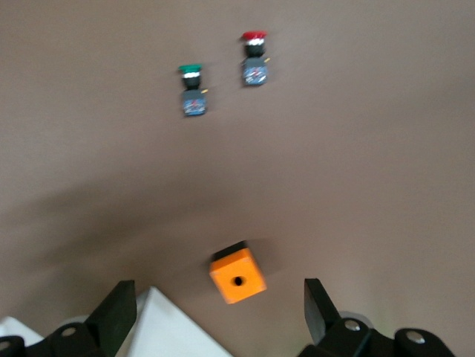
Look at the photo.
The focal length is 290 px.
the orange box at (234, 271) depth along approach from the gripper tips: 33.6 cm
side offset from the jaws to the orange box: 0.6 cm to the right
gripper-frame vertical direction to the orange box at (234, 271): down
